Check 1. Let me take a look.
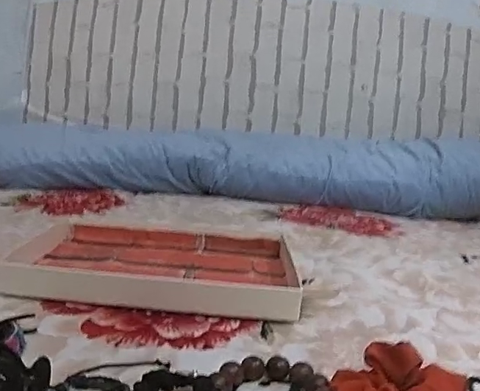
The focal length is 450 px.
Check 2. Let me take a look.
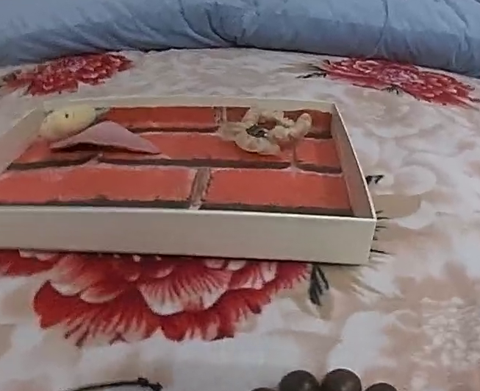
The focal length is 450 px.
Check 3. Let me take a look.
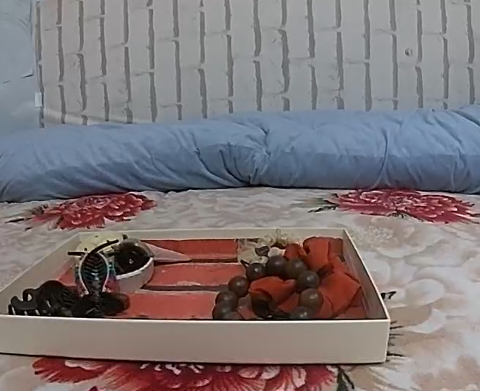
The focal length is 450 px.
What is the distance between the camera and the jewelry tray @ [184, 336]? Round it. 1 foot
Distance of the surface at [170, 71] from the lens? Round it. 4 feet
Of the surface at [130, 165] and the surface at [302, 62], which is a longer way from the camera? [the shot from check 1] The surface at [302, 62]
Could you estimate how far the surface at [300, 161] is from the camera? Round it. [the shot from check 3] 3 feet
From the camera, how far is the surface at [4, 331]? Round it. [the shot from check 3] 1 foot
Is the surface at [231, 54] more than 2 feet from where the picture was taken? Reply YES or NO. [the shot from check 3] YES
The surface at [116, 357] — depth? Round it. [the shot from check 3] 1 foot
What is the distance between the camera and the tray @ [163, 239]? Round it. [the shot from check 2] 1 foot
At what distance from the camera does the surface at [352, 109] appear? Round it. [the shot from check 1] 5 feet
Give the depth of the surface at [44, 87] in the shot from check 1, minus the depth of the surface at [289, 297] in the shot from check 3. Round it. 4 feet
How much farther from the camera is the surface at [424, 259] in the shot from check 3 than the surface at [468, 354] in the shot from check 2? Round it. 1 foot
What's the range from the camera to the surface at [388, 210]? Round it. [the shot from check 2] 1 foot
